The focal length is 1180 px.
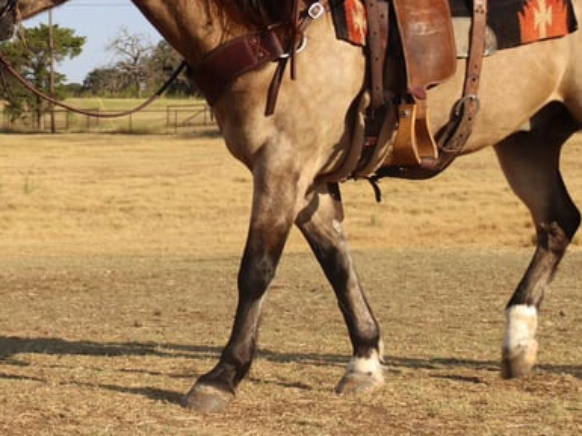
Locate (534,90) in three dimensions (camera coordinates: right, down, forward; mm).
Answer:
(1329, -703, 6563)

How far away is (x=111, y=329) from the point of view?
8.72 metres

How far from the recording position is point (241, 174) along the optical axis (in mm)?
32800

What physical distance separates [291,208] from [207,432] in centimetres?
118

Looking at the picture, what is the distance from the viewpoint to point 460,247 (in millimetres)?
19093

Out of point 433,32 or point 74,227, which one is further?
point 74,227

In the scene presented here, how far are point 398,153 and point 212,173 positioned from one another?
27.8m

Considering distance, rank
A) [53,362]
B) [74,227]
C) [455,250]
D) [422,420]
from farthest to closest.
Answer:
[74,227]
[455,250]
[53,362]
[422,420]

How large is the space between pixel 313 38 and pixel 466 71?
3.01ft

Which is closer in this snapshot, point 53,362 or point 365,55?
point 365,55

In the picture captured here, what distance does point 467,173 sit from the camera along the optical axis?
32208mm

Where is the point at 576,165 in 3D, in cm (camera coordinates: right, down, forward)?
(787, -146, 3335)

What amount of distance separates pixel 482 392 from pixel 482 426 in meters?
0.77

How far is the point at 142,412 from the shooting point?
572 centimetres

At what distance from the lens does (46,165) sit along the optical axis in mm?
37387

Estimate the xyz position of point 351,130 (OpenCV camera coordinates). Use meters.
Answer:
(0.31, -0.45, 6.07)

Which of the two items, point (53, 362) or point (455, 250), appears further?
point (455, 250)

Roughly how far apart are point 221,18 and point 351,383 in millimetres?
2020

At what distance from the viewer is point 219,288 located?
1139 centimetres

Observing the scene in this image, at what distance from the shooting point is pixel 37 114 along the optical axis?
56.7m

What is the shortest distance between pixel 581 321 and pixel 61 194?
69.6 ft

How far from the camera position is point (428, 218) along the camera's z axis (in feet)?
78.3

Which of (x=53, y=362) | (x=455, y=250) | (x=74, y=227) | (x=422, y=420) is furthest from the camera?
(x=74, y=227)
